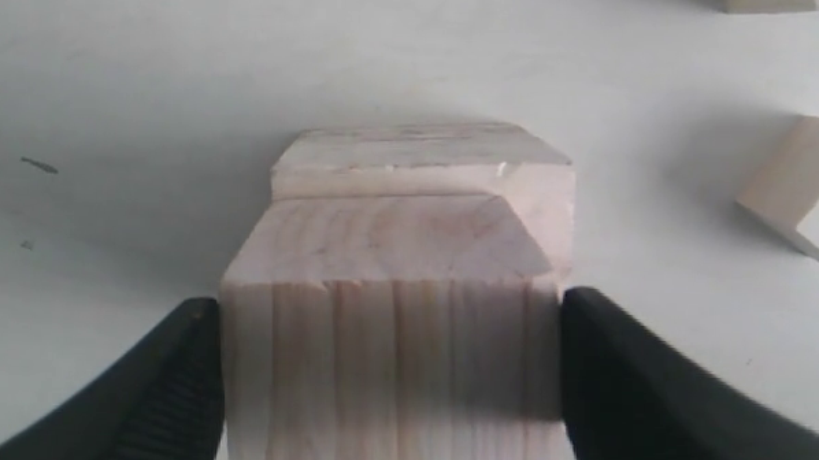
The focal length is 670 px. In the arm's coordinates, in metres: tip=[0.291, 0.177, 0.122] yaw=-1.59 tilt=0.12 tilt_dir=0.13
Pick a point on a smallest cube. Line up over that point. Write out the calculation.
Smallest cube: pixel (781, 196)
Where the gripper would land: (387, 345)
Offset right in the picture ≈ 0.136 m
Offset up in the picture ≈ -0.003 m
Picture right, in the arm's axes = (cos(yaw), sin(yaw)) = (cos(-1.59), sin(-1.59)) = (-0.019, -1.000)
Picture up, in the arm's axes = (-sin(yaw), cos(yaw)) = (1.000, -0.019)
Move = offset right × picture right + offset up × picture up = 0.136 × (-0.019, -1.000) + (-0.003) × (1.000, -0.019) = (-0.006, -0.136) m
Target = tip + move = (0.291, 0.177) + (-0.006, -0.136) = (0.285, 0.041) m
Distance to move = √((-0.006)² + (-0.136)²) = 0.136 m
Already lined up (within 0.02 m)? 0.136 ≥ 0.02, so no
